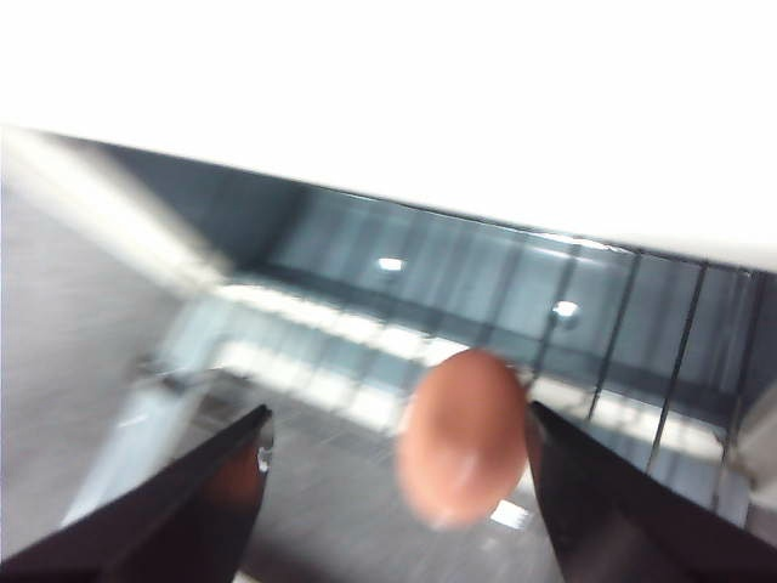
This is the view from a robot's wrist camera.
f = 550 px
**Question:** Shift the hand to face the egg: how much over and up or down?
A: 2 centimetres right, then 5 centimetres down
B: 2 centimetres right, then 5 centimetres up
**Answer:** A: 2 centimetres right, then 5 centimetres down

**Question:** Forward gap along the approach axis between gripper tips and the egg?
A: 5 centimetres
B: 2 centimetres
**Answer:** A: 5 centimetres

